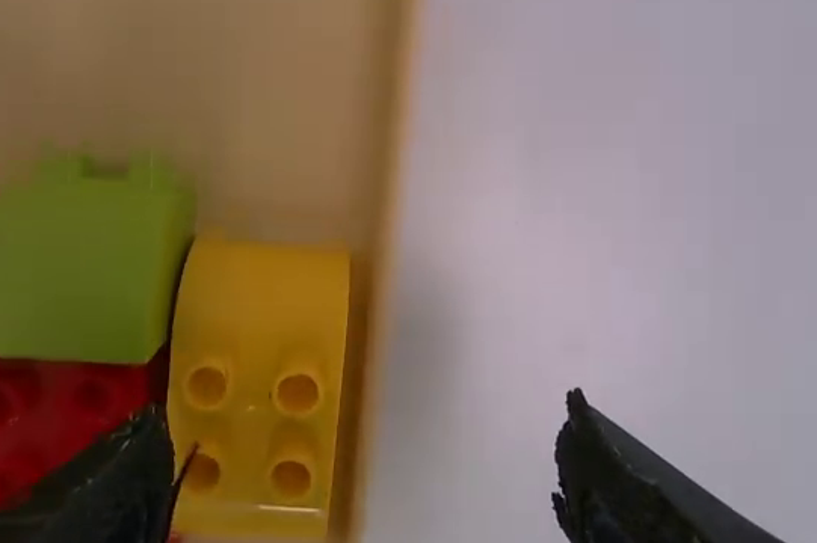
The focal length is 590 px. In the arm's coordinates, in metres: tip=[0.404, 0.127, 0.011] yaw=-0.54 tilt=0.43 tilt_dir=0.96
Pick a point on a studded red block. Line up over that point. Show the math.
Studded red block: pixel (50, 424)
Where the gripper would land: (356, 378)
Error right in the image ≈ -0.056 m
Error up in the image ≈ -0.001 m
Image right, in the arm's axes = (cos(yaw), sin(yaw)) = (cos(-0.54), sin(-0.54)) = (0.858, -0.514)
Image up, in the arm's axes = (-sin(yaw), cos(yaw)) = (0.514, 0.858)
Move = error right × image right + error up × image up = -0.056 × (0.858, -0.514) + (-0.001) × (0.514, 0.858) = (-0.049, 0.028) m
Goal = tip + move = (0.404, 0.127) + (-0.049, 0.028) = (0.355, 0.155) m
Distance to move = √((-0.049)² + 0.028²) = 0.056 m
Lined up to begin with (within 0.02 m)? 0.056 ≥ 0.02, so no
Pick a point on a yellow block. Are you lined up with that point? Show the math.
Yellow block: pixel (265, 385)
Where the gripper would land: (356, 378)
Error right in the image ≈ -0.017 m
Error up in the image ≈ 0.006 m
Image right, in the arm's axes = (cos(yaw), sin(yaw)) = (cos(-0.54), sin(-0.54)) = (0.858, -0.514)
Image up, in the arm's axes = (-sin(yaw), cos(yaw)) = (0.514, 0.858)
Move = error right × image right + error up × image up = -0.017 × (0.858, -0.514) + 0.006 × (0.514, 0.858) = (-0.012, 0.014) m
Goal = tip + move = (0.404, 0.127) + (-0.012, 0.014) = (0.392, 0.141) m
Distance to move = √((-0.012)² + 0.014²) = 0.018 m
Lined up (within 0.02 m)? 0.018 < 0.02, so yes
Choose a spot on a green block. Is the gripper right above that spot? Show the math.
Green block: pixel (67, 258)
Where the gripper would land: (356, 378)
Error right in the image ≈ -0.049 m
Error up in the image ≈ 0.030 m
Image right, in the arm's axes = (cos(yaw), sin(yaw)) = (cos(-0.54), sin(-0.54)) = (0.858, -0.514)
Image up, in the arm's axes = (-sin(yaw), cos(yaw)) = (0.514, 0.858)
Move = error right × image right + error up × image up = -0.049 × (0.858, -0.514) + 0.030 × (0.514, 0.858) = (-0.027, 0.051) m
Goal = tip + move = (0.404, 0.127) + (-0.027, 0.051) = (0.377, 0.178) m
Distance to move = √((-0.027)² + 0.051²) = 0.058 m
Lined up (within 0.02 m)? 0.058 ≥ 0.02, so no
